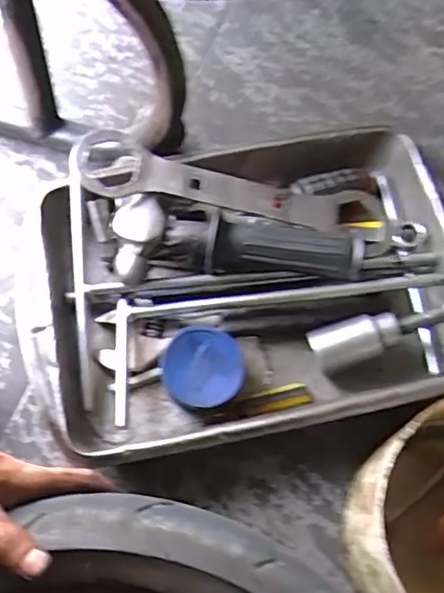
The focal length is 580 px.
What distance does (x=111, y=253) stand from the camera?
499 millimetres

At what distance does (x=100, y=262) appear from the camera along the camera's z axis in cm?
50.6

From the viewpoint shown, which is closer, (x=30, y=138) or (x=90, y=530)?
(x=90, y=530)

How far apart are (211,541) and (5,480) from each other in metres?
0.132

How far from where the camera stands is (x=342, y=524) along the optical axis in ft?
1.386

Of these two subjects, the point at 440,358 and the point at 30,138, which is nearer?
the point at 440,358

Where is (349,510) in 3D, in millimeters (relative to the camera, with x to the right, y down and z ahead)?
(92, 157, 428)

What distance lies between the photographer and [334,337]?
457 millimetres

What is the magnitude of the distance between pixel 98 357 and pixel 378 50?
1.473 ft

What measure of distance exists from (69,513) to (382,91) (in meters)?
0.508

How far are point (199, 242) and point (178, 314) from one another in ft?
0.198

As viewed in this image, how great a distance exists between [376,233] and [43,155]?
322 mm

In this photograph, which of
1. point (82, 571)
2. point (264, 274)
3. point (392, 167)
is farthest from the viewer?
point (392, 167)

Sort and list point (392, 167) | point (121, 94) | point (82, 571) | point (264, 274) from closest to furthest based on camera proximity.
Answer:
point (82, 571), point (264, 274), point (392, 167), point (121, 94)

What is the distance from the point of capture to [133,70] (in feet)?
2.032

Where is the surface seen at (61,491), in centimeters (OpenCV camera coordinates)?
(-10.5, 12.7, 36.5)

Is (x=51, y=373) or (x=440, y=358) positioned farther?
(x=440, y=358)

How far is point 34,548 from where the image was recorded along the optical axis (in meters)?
0.310

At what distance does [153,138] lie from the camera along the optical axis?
490 mm

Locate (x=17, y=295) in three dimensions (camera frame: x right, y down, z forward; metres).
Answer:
(-0.178, -0.001, 0.491)

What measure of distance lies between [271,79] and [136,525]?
1.528ft

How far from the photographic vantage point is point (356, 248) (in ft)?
1.510

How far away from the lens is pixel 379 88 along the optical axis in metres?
0.622
